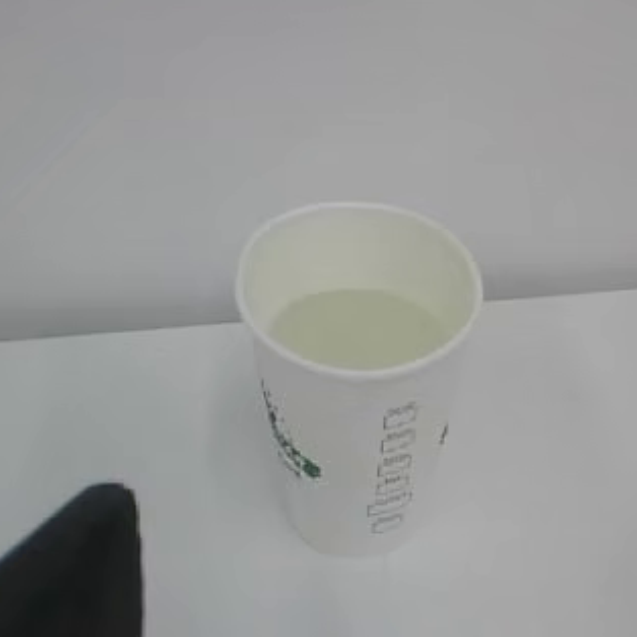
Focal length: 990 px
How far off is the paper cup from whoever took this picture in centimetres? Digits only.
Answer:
32.5
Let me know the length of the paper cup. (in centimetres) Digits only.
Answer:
12.9
